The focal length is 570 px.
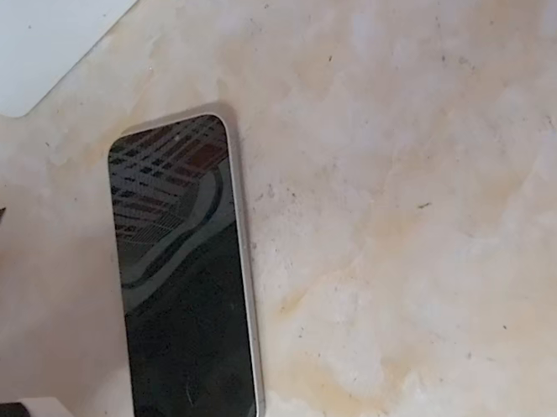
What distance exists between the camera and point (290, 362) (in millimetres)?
268

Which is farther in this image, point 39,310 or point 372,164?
point 39,310

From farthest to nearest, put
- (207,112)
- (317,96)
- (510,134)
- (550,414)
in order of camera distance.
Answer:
(207,112)
(317,96)
(510,134)
(550,414)

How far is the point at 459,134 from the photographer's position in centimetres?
25.9

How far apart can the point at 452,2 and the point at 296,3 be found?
0.075 meters

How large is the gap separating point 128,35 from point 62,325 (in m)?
0.153

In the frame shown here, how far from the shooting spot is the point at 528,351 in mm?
232

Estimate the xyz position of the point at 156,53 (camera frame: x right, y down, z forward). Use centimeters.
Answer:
(-6.4, -7.4, 32.3)

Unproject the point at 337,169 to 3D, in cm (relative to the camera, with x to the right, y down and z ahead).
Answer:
(2.9, -1.6, 27.7)

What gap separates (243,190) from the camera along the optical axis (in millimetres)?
292

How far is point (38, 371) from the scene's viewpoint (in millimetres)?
318

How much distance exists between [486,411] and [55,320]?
0.235 meters

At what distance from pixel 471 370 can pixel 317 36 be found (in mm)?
165

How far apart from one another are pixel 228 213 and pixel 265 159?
0.032 m

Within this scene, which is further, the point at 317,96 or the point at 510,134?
the point at 317,96

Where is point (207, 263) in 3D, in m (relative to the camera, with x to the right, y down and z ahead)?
(-0.034, 0.027, 0.283)

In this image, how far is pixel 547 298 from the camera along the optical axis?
23.4 cm

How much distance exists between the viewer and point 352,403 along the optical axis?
254 mm

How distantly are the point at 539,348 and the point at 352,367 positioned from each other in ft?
0.269

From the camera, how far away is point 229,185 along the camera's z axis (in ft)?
0.932

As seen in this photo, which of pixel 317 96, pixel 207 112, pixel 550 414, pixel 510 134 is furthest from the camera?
pixel 207 112

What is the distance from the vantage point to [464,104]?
26.1cm

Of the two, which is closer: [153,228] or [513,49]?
[513,49]
